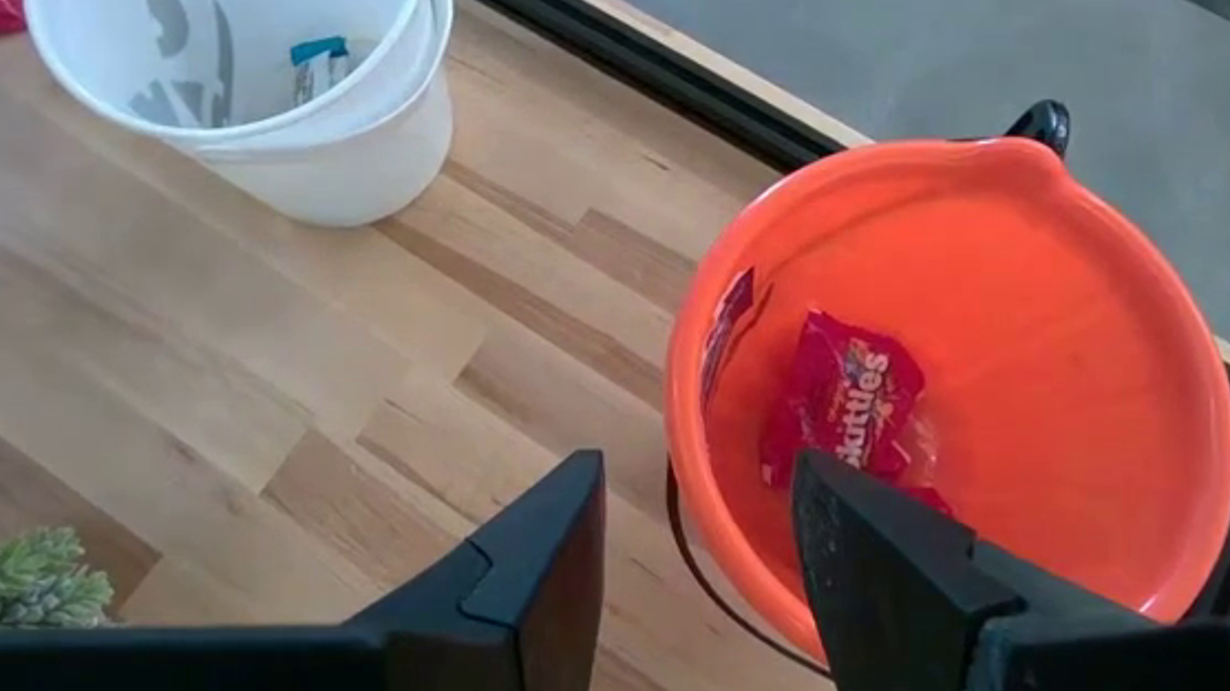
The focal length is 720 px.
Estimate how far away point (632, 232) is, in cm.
36.6
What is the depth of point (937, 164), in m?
0.23
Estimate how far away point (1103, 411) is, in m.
0.24
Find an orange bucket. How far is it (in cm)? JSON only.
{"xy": [959, 378], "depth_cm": 31.4}
